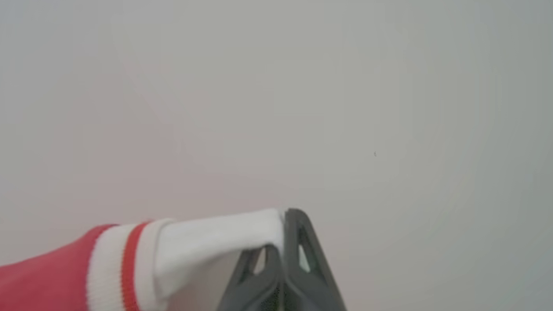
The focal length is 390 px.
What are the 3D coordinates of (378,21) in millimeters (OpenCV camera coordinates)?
(74, -98, 282)

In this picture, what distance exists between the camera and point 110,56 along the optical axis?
301 mm

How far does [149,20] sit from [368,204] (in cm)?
21.8

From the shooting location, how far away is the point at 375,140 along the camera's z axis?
29.0cm

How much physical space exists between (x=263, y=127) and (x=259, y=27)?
7.5 centimetres

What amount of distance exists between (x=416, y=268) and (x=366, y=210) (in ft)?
0.187

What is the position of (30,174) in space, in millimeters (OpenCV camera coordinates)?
(-205, 16, 317)

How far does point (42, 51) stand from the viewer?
304mm

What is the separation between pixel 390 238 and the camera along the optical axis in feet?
0.958

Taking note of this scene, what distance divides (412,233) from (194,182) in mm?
171

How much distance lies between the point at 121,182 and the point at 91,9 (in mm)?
138

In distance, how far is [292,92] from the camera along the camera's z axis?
0.956ft

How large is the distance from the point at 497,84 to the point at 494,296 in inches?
6.17

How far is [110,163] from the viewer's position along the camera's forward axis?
0.310 metres

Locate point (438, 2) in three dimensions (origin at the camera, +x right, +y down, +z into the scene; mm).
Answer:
(116, -110, 276)

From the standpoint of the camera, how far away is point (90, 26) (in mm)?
299

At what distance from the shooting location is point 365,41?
284mm

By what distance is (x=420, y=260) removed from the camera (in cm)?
29.0
